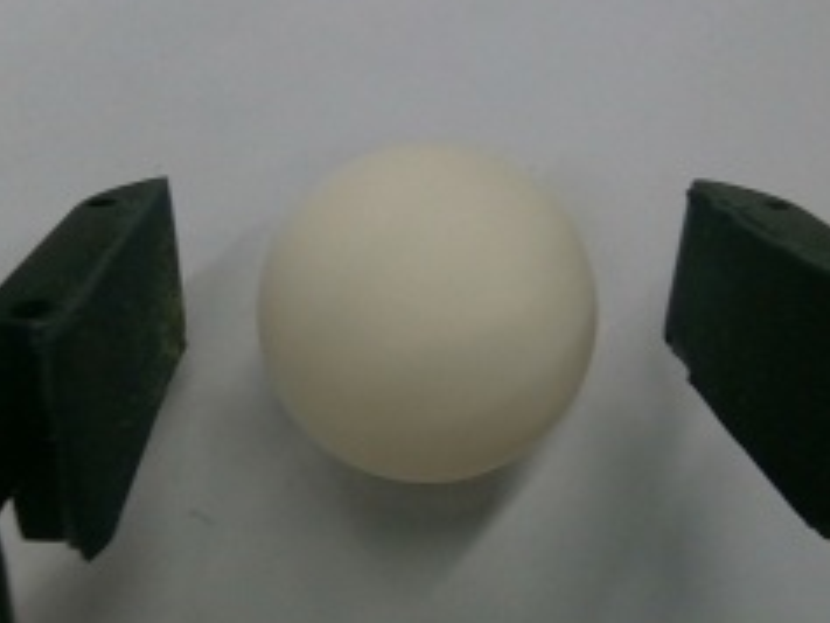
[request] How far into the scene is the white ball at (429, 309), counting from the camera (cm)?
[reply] ~7.6 cm
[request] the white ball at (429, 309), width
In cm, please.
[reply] ~3.8 cm
